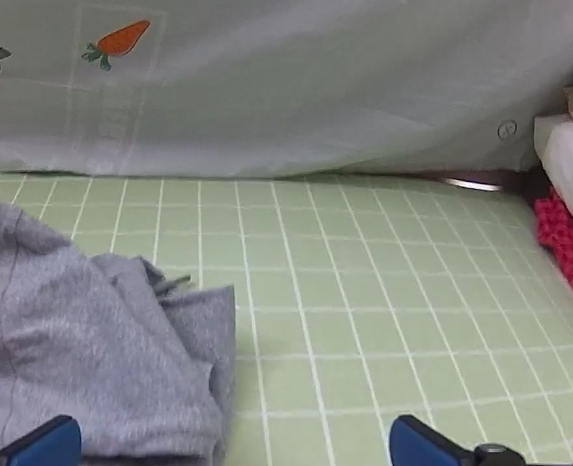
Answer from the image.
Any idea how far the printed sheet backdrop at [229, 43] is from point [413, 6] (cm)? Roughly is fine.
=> 17 cm
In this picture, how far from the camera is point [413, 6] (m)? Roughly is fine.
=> 0.40 m
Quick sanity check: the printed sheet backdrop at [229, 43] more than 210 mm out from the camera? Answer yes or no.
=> yes
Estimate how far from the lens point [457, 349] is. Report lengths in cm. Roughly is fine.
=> 36 cm
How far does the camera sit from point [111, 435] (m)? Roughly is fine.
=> 0.21 m
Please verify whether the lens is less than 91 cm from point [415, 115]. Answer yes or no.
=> yes
